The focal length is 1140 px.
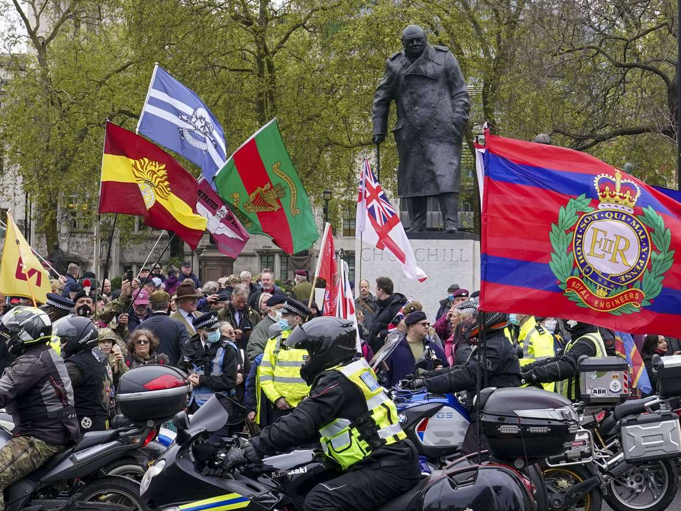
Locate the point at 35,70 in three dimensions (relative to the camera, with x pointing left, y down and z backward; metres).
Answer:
(10.04, -6.10, -37.70)

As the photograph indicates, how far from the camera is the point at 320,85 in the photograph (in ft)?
106

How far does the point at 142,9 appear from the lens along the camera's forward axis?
100ft

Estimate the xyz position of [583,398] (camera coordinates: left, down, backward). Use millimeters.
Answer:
(-1972, 1160, -9262)

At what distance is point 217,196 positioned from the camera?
12263 mm

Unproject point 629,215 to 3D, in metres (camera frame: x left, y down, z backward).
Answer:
(-1.96, -0.27, -7.72)

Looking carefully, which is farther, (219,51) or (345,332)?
(219,51)

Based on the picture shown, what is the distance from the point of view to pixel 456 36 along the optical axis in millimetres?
30281

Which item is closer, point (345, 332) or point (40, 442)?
point (345, 332)

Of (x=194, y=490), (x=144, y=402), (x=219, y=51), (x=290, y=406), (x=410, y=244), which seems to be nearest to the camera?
(x=194, y=490)

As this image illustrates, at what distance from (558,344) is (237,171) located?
154 inches

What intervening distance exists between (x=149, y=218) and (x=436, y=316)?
4022 mm

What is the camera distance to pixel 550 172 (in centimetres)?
760

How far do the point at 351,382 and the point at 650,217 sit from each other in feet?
9.58

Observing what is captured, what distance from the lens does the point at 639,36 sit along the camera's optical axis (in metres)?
23.0

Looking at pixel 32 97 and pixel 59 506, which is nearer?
pixel 59 506

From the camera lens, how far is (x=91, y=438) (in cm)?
740

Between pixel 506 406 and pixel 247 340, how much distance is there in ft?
19.8

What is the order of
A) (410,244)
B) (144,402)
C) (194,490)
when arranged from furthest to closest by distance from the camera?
(410,244), (144,402), (194,490)

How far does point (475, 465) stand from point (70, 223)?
131 feet

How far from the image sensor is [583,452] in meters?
8.31

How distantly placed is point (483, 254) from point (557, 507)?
7.06 ft

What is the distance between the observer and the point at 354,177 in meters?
36.0
